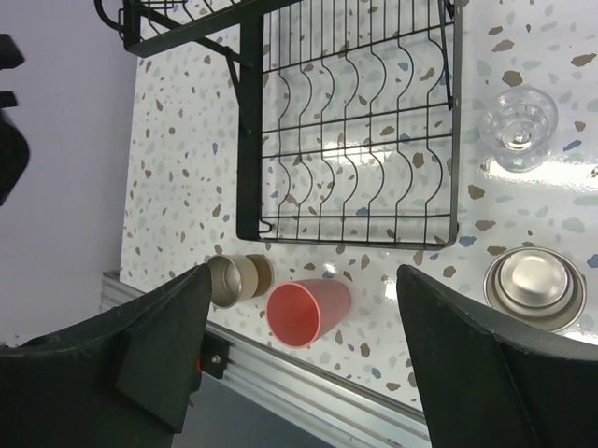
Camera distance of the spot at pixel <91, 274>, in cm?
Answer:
79.6 centimetres
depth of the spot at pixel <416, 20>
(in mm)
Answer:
447 millimetres
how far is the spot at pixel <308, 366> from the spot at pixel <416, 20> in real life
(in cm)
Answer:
48.9 centimetres
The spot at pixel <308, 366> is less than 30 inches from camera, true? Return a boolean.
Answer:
true
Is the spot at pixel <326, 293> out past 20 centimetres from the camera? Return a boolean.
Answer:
true
